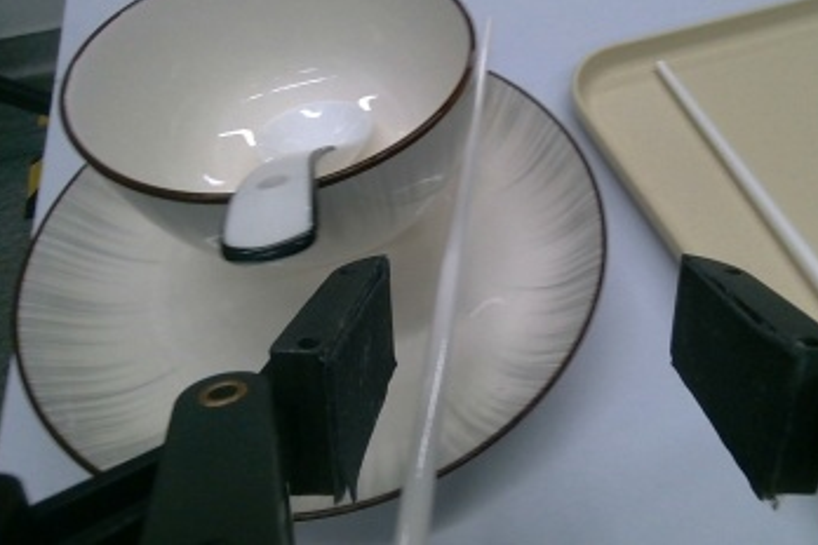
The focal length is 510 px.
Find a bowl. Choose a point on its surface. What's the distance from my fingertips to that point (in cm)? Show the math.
Where the fingertips would meet: at (525, 297), depth: about 11.4 cm
Bowl: at (224, 52), depth: about 17.5 cm
Ahead = object depth - fingertip depth = 17.5 - 11.4 = 6.1 cm
Right of the fingertips: about -9.9 cm
Down from the fingertips: about -8.0 cm
Straight-line distance = sqrt(ahead^2 + right^2 + down^2) = sqrt(6.1^2 + (-9.9)^2 + (-8.0)^2) = 14.1 cm
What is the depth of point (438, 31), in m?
0.169
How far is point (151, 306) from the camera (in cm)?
17.4
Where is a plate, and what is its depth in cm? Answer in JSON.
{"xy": [146, 315], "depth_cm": 17.2}
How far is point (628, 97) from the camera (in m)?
0.239
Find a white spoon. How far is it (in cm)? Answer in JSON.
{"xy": [318, 135], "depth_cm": 18.9}
